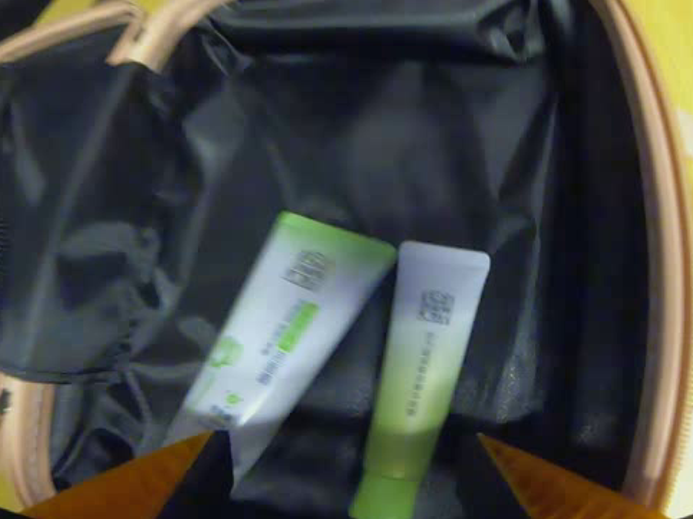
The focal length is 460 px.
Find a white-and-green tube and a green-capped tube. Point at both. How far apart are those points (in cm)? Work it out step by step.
White-and-green tube: pixel (284, 334), depth ~ 17.4 cm
Green-capped tube: pixel (422, 370), depth ~ 15.8 cm
Offset in the image plane ~ 5.3 cm
Depth offset = 17.4 - 15.8 = 1.6 cm
Distance = sqrt(offset in the image plane**2 + depth offset**2) = sqrt(5.3**2 + 1.6**2) = 5.5 cm
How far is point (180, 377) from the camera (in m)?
0.189
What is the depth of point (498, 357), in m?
0.156
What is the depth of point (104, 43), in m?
0.230
